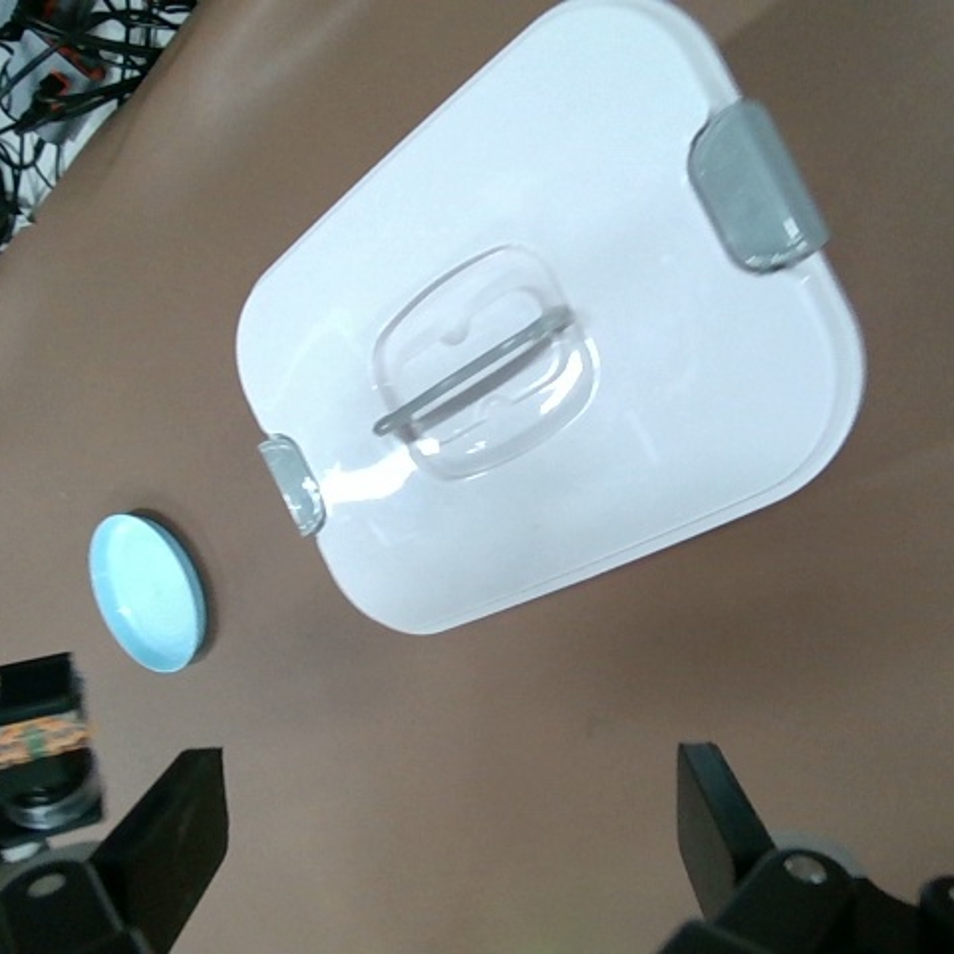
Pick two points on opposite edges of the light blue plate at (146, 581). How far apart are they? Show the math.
Real size ≈ 18.2 cm
Opposite edges: (111, 518), (184, 664)
Apparent size = √((184 − 111)² + (664 − 518)²) = 163 px
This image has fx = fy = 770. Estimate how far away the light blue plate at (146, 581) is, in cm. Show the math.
Depth = focal length × real size / apparent size = 770 × 18.2 / 163 = 86.0 cm
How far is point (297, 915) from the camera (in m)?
0.880
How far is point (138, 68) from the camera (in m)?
0.687
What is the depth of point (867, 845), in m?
0.506
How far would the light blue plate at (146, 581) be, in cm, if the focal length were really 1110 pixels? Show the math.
Depth = focal length × real size / apparent size = 1110 × 18.2 / 163 = 123.9 cm
